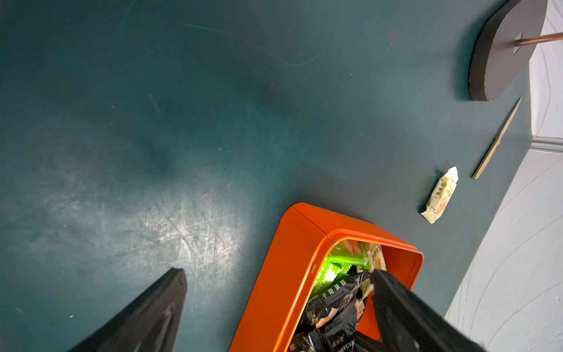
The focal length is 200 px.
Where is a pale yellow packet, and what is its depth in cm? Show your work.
Position in the image: (444, 188)
Edge pixels: (428, 220), (455, 167)
Size in the image = √((455 - 428)² + (220 - 167)²) = 59 px
Real size ≈ 9.5 cm
Depth = focal length · real size / size in the image = 200 · 9.5 / 59 = 32.2 cm
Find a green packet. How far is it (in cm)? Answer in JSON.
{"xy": [350, 253], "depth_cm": 18.5}
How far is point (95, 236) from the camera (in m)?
0.119
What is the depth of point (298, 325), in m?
0.185
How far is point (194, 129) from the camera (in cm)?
13.1
